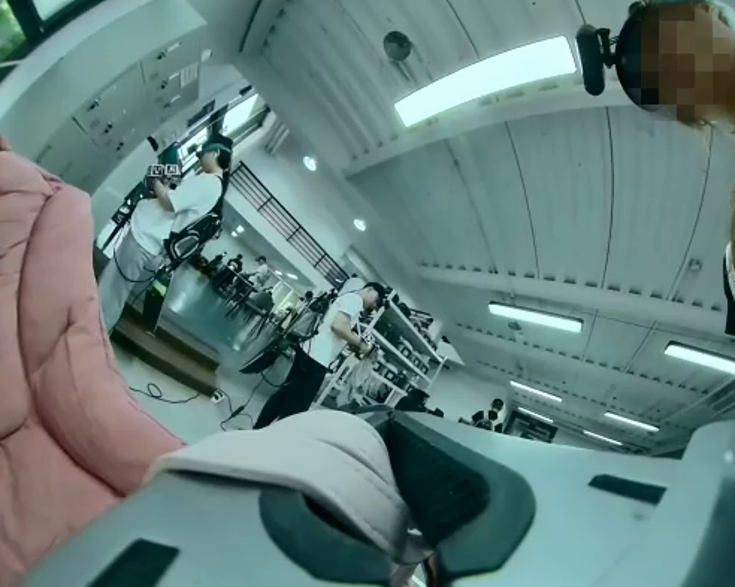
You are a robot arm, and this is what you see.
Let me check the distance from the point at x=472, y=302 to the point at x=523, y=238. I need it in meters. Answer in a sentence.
The segment joining the point at x=472, y=302 and the point at x=523, y=238 has a length of 1.813 m.
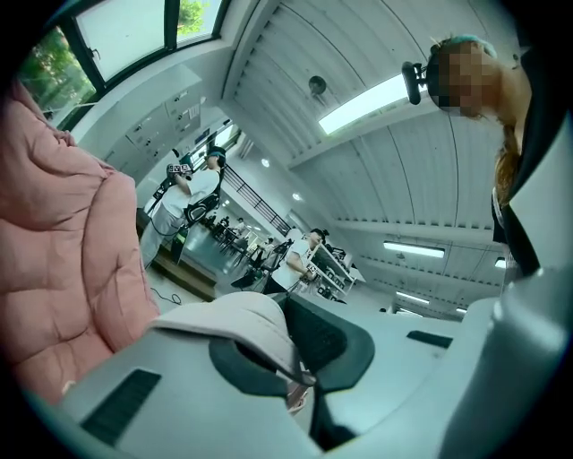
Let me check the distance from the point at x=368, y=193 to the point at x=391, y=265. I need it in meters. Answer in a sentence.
The segment joining the point at x=368, y=193 and the point at x=391, y=265 has a length of 2.881 m.
